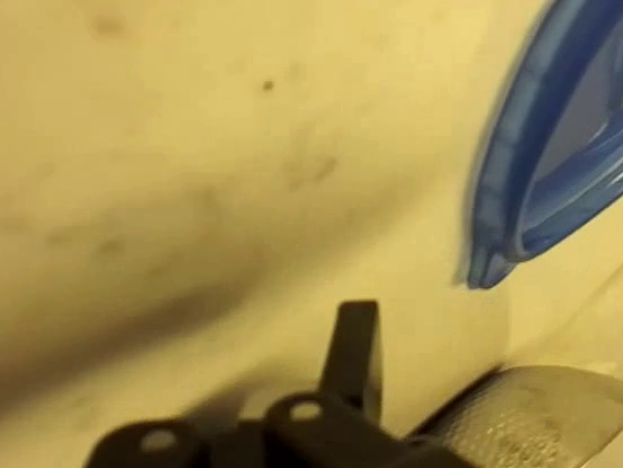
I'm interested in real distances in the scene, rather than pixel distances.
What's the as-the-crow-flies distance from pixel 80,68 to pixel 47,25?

0.8 centimeters

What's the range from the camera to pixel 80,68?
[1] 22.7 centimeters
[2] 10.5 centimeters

[2]

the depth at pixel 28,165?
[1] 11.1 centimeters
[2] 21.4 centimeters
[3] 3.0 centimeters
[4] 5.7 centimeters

[1]

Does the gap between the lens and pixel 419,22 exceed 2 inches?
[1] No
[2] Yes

[2]

